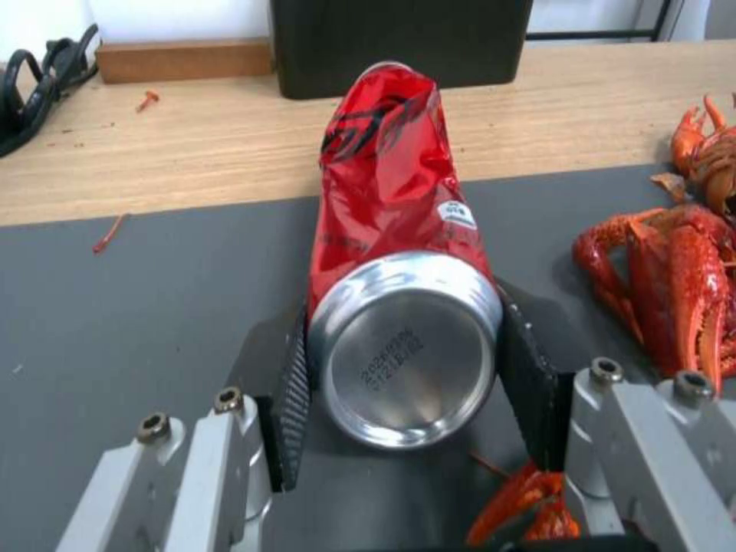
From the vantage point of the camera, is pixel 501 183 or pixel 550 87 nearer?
pixel 501 183

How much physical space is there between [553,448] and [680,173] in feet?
0.773

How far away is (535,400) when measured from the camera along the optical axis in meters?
0.090

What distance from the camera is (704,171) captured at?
0.703 feet

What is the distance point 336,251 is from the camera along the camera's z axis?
0.380 feet

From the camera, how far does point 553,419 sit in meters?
0.085

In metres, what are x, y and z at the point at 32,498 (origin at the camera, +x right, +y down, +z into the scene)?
(-0.097, 0.048, 0.108)

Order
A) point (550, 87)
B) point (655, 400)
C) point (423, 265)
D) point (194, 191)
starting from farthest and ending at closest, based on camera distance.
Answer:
point (550, 87)
point (194, 191)
point (423, 265)
point (655, 400)

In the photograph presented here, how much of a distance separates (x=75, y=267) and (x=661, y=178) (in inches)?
12.85

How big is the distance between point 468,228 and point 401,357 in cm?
3.7

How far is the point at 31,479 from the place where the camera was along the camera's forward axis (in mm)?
111

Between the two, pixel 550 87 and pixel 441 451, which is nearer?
pixel 441 451

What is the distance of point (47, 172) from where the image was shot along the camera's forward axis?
9.06 inches

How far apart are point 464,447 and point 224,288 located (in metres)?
0.111

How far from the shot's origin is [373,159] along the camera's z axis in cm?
14.4

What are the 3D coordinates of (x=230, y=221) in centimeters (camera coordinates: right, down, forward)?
(-7.2, -2.3, 19.6)

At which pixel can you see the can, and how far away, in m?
(392,231), 0.112 m

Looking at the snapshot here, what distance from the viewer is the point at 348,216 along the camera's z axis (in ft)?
0.407
